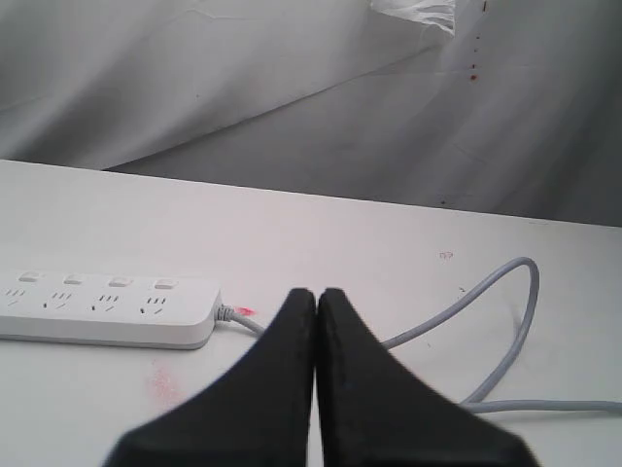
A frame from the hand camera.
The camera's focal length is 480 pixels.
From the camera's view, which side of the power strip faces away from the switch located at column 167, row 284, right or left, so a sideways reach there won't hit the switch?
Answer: left
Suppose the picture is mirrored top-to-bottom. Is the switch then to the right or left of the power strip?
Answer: right
